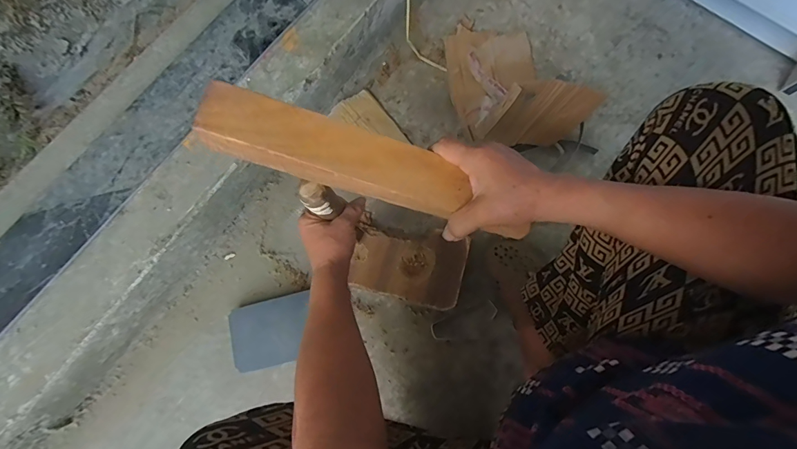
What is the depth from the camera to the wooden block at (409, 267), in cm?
62.9
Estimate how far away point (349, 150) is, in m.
0.352
